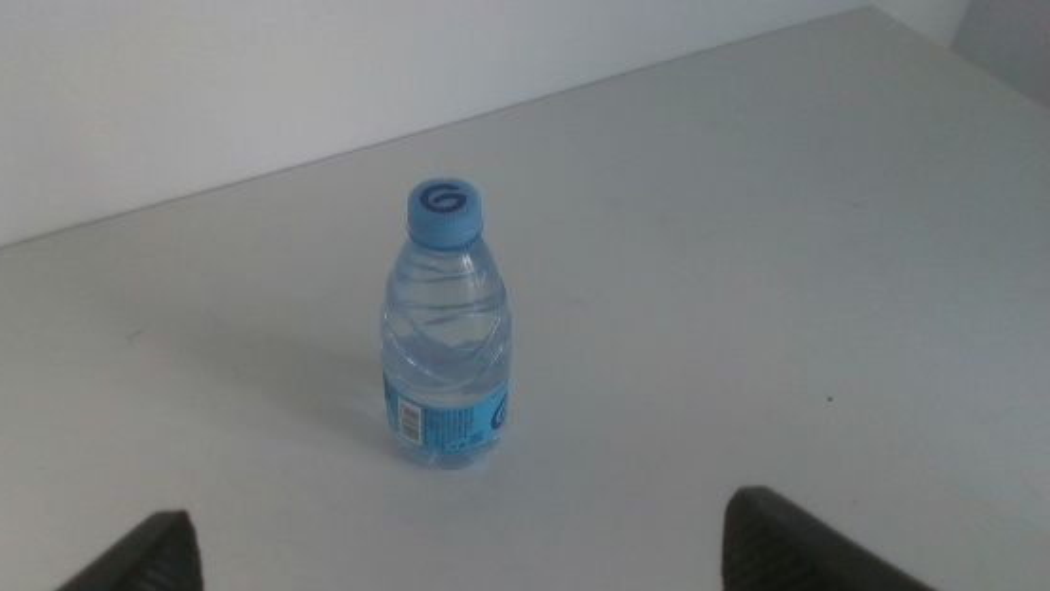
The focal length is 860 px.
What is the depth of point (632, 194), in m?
0.62
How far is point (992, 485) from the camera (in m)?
0.45
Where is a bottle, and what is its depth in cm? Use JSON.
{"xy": [446, 315], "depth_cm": 38.3}
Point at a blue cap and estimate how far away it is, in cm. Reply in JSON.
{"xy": [446, 199], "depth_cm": 35.8}
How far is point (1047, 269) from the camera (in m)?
0.56
